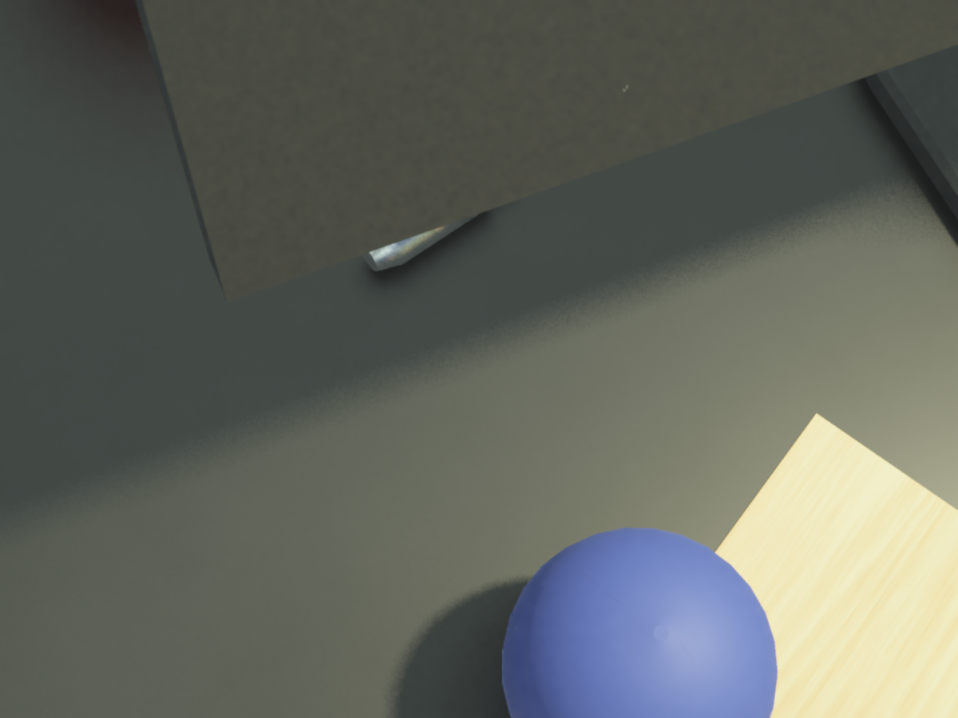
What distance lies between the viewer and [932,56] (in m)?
0.371

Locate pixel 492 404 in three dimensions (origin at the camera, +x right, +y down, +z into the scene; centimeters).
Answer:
(0.3, 1.1, 33.1)

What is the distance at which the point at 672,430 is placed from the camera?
33.0cm

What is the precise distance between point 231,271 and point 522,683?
0.113 meters

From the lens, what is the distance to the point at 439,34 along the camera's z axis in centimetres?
16.3

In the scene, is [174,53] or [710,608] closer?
[174,53]

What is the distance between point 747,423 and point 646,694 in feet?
0.336

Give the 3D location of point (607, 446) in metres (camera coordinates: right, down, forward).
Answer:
(0.032, 0.022, 0.328)

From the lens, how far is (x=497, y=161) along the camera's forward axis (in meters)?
0.196

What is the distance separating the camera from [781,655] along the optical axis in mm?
308

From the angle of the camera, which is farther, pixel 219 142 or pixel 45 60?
pixel 45 60

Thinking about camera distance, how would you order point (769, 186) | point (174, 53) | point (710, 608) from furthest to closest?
point (769, 186) → point (710, 608) → point (174, 53)

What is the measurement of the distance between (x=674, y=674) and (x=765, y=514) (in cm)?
8.3

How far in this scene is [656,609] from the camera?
253mm

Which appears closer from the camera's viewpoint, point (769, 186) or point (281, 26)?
point (281, 26)

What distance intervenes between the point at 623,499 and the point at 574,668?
0.076 m

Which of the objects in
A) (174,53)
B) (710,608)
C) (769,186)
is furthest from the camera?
(769,186)

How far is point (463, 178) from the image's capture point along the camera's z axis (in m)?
0.196

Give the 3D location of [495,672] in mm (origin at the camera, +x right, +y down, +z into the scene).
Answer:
(4, 72, 303)

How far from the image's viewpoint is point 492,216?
354mm

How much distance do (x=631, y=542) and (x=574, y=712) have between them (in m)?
0.036

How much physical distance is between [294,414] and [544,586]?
0.090 m

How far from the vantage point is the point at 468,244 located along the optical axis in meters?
0.350
